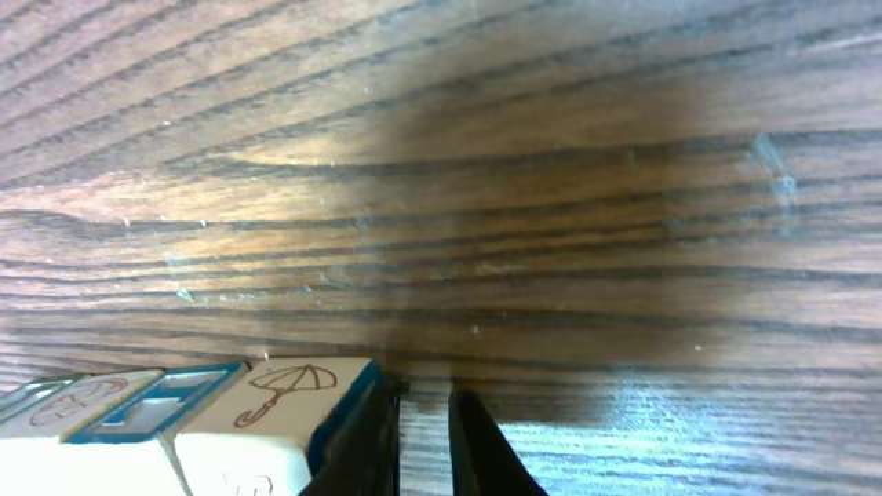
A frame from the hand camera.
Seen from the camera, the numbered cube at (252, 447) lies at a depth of 7.9 centimetres.
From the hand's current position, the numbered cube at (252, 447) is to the left.
